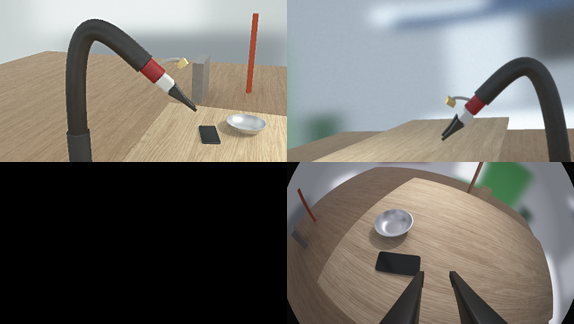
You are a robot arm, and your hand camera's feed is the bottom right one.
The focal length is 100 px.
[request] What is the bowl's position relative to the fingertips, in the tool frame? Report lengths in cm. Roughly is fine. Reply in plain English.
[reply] I'd say 17 centimetres to the left, 7 centimetres up and 25 centimetres forward.
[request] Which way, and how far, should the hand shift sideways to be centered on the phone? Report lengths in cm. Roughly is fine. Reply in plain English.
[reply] 11 centimetres to the left, approximately.
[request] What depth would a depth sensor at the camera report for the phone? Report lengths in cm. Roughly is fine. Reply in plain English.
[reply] Somewhere near 28 centimetres.
